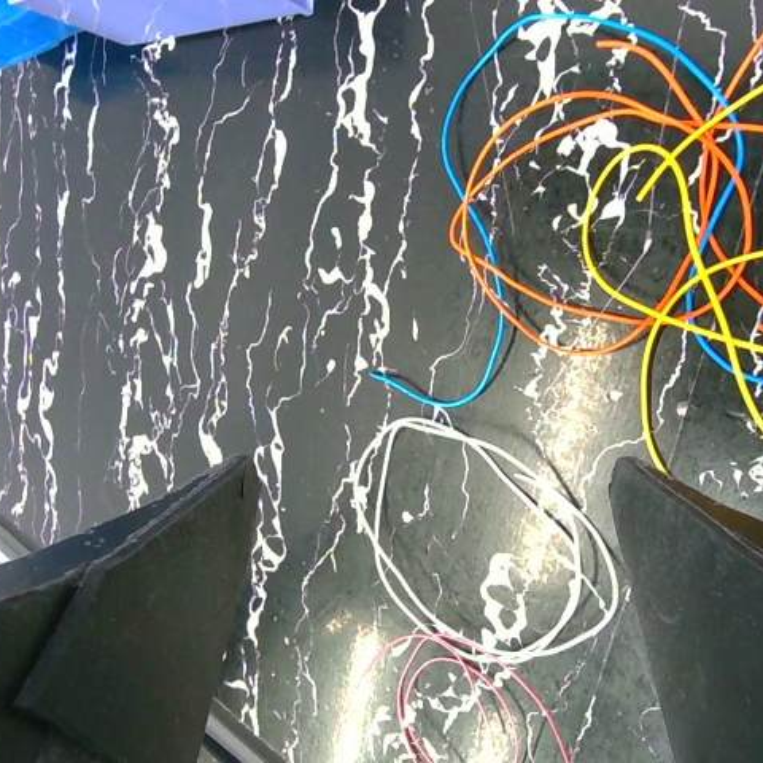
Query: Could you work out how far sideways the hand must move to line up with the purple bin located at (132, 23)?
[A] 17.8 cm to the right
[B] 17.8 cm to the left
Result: [B]
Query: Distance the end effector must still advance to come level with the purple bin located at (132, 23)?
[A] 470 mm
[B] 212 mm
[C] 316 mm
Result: [C]
